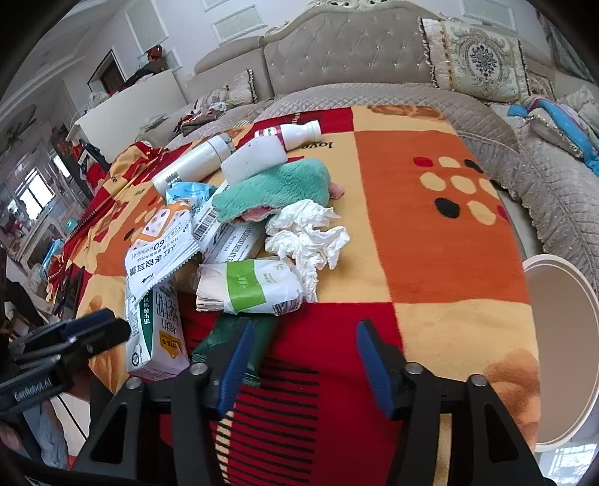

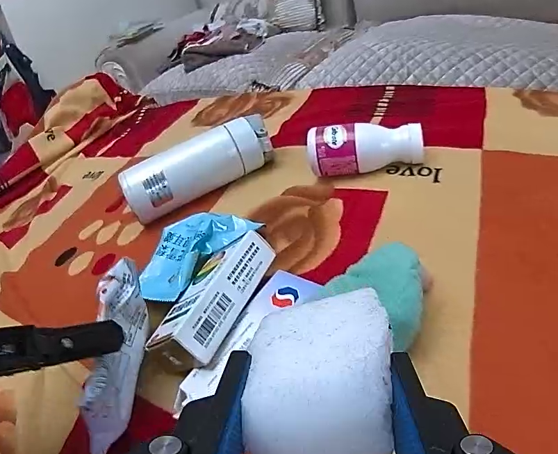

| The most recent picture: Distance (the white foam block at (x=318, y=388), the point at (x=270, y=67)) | 140 cm |
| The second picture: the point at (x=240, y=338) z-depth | 26 cm |
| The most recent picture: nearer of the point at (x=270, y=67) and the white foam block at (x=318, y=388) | The white foam block at (x=318, y=388) |
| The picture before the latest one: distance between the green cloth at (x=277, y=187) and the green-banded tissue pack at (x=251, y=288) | 9 cm |
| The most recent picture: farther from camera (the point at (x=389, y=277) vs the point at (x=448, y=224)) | The point at (x=448, y=224) |
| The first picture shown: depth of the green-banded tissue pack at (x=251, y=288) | 16 cm |
